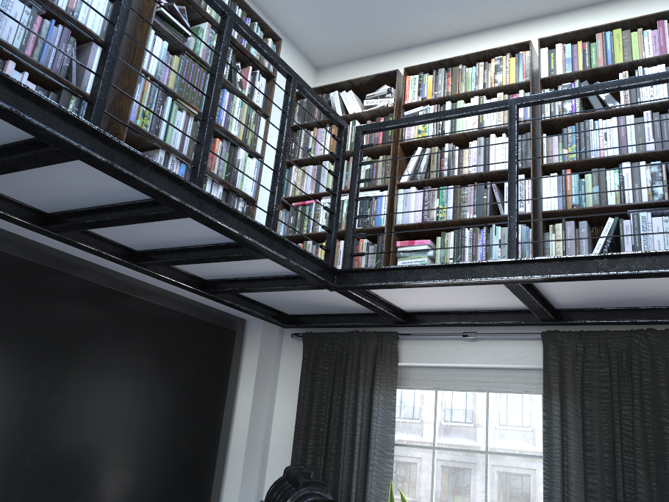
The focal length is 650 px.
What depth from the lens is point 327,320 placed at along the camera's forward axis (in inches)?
170

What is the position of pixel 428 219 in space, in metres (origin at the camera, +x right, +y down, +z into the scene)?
(0.57, -0.19, 3.95)

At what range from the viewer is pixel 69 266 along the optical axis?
10.4 feet

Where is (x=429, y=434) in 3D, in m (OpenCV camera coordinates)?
(0.57, 1.09, 3.96)

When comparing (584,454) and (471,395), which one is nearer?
(584,454)

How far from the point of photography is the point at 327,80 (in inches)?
200

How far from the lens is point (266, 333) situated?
14.3 ft

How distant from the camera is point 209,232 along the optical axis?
291 centimetres

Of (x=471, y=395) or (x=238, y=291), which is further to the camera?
(x=471, y=395)

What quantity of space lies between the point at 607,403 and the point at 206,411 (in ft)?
7.39

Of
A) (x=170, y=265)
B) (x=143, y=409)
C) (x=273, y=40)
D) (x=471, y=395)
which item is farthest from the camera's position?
(x=273, y=40)

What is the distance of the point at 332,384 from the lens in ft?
13.4

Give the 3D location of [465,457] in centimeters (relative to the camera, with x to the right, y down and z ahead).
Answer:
(76, 119, 382)

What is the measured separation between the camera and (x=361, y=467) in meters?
3.80

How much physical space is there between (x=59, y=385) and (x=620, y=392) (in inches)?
108

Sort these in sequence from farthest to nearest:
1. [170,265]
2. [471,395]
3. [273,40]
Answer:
1. [273,40]
2. [471,395]
3. [170,265]

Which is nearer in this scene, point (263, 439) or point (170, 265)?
point (170, 265)

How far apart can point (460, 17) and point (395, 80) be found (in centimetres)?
61

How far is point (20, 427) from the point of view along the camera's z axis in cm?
293

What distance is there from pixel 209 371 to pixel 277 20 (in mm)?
2489

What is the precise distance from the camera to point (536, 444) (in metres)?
3.65

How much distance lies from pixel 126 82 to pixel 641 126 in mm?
2687

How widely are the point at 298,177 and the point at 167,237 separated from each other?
1680 millimetres
